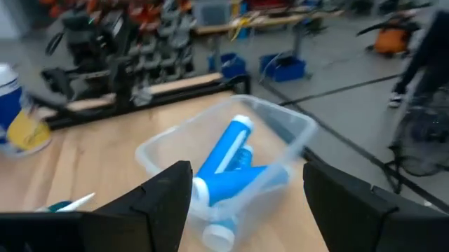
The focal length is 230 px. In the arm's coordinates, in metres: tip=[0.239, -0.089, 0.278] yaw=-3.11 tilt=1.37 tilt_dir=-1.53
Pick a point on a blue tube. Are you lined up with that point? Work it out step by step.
Blue tube: pixel (236, 134)
Where the gripper would land, going straight down: below the picture
Gap right in the picture ≈ -0.001 m
Gap up in the picture ≈ 0.280 m
Picture right, in the arm's axes = (cos(yaw), sin(yaw)) = (cos(-3.11), sin(-3.11)) = (-1.000, -0.032)
Picture up, in the arm's axes = (-sin(yaw), cos(yaw)) = (0.032, -1.000)
Move = gap right × picture right + gap up × picture up = -0.001 × (-1.000, -0.032) + 0.280 × (0.032, -1.000) = (0.010, -0.280) m
Target = tip + move = (0.239, -0.089) + (0.010, -0.280) = (0.249, -0.369) m
Length of the move = √(0.010² + (-0.280)²) = 0.280 m
Lined up (within 0.02 m)? 0.280 ≥ 0.02, so no
